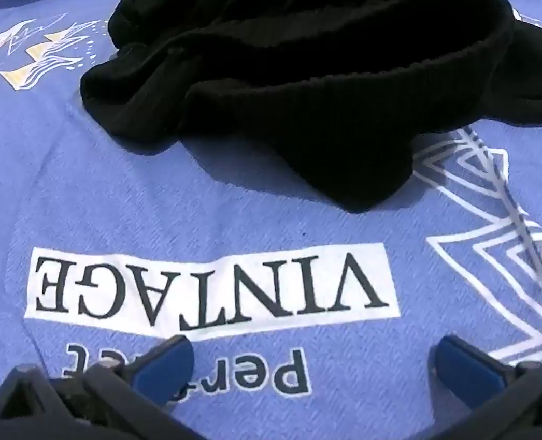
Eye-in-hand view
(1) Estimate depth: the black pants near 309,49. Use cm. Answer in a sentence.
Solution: Along the camera's viewing axis, the black pants near 309,49 are 15.2 centimetres out.
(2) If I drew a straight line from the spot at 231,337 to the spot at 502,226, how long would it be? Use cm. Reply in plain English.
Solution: Straight-line distance, the spot at 231,337 to the spot at 502,226: 13.4 centimetres.
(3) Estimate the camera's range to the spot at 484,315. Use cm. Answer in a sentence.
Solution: Looking through the camera, the spot at 484,315 is about 13.5 centimetres away.
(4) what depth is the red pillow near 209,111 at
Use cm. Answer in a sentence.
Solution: I'd need a view that shows the red pillow, and this one doesn't.
